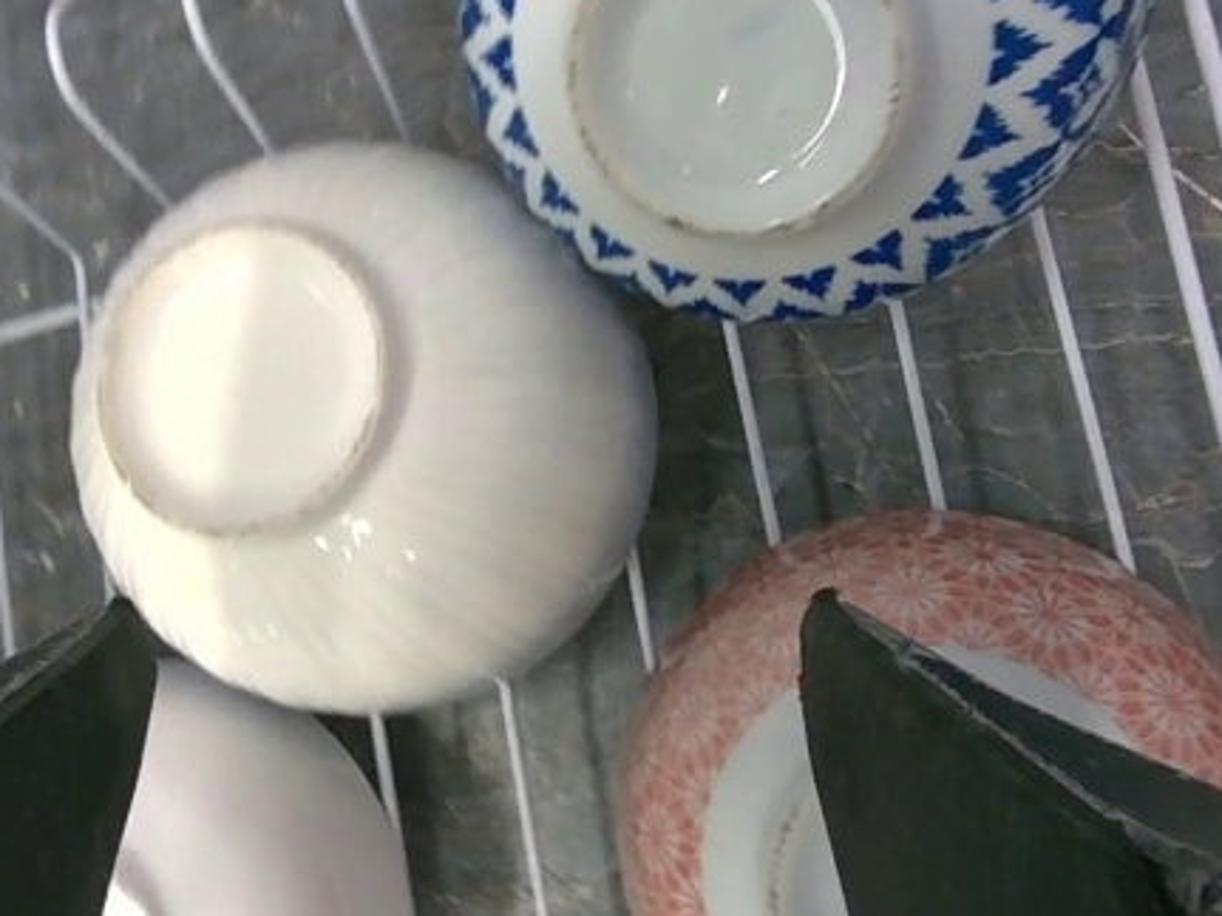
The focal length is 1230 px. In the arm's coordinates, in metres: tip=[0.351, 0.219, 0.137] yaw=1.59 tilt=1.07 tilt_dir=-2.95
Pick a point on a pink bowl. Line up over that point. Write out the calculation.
Pink bowl: at (701, 772)
Where the gripper would land: (648, 654)
Gap right in the picture ≈ 0.019 m
Gap up in the picture ≈ -0.020 m
Picture right, in the arm's axes = (cos(yaw), sin(yaw)) = (cos(1.59), sin(1.59)) = (-0.019, 1.000)
Picture up, in the arm's axes = (-sin(yaw), cos(yaw)) = (-1.000, -0.019)
Move = gap right × picture right + gap up × picture up = 0.019 × (-0.019, 1.000) + (-0.020) × (-1.000, -0.019) = (0.020, 0.019) m
Goal = tip + move = (0.351, 0.219) + (0.020, 0.019) = (0.371, 0.238) m
Length of the move = √(0.020² + 0.019²) = 0.028 m
Already lined up (within 0.02 m)? 0.028 ≥ 0.02, so no
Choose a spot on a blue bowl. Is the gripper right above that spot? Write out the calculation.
Blue bowl: at (806, 49)
Where the gripper would land: (648, 654)
Gap right in the picture ≈ 0.042 m
Gap up in the picture ≈ 0.078 m
Picture right, in the arm's axes = (cos(yaw), sin(yaw)) = (cos(1.59), sin(1.59)) = (-0.019, 1.000)
Picture up, in the arm's axes = (-sin(yaw), cos(yaw)) = (-1.000, -0.019)
Move = gap right × picture right + gap up × picture up = 0.042 × (-0.019, 1.000) + 0.078 × (-1.000, -0.019) = (-0.079, 0.041) m
Goal = tip + move = (0.351, 0.219) + (-0.079, 0.041) = (0.272, 0.260) m
Length of the move = √((-0.079)² + 0.041²) = 0.089 m
Lined up (within 0.02 m)? 0.089 ≥ 0.02, so no
